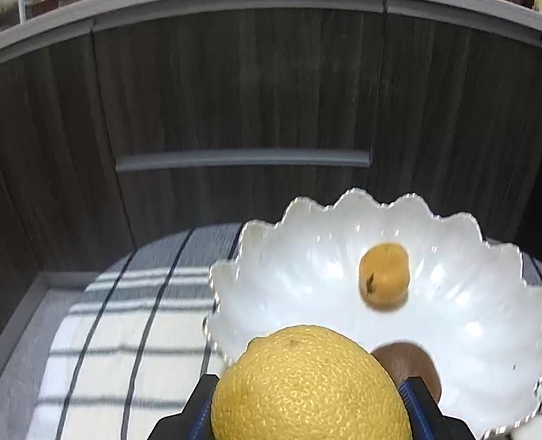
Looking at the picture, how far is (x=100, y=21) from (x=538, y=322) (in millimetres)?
876

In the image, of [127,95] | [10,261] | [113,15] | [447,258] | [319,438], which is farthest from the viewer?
[10,261]

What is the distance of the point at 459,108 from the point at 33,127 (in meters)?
0.980

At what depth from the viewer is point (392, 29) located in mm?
643

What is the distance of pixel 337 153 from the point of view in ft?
2.635

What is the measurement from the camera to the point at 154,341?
321 mm

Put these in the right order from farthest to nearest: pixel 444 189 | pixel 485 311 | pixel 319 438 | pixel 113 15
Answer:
pixel 444 189
pixel 113 15
pixel 485 311
pixel 319 438

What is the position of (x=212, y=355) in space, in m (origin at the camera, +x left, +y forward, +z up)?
(0.052, 0.306, -0.115)

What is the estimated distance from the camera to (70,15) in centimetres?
63.0

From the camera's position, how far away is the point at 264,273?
0.341 metres

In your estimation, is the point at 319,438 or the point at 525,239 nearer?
the point at 319,438

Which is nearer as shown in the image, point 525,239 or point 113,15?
point 113,15

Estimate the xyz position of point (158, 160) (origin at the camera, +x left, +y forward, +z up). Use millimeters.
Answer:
(259, 838, 143)

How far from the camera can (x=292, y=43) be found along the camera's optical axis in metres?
0.683

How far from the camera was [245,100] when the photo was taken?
2.478 ft

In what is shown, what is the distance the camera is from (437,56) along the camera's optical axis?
25.95 inches

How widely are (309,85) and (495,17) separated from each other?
0.417 metres

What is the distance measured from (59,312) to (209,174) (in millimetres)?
658

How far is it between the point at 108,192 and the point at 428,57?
30.78 inches

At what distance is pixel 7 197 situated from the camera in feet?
2.920

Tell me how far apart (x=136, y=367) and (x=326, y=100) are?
2.046ft

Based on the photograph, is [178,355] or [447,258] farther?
[447,258]

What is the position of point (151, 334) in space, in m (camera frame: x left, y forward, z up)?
(0.114, 0.329, -0.102)
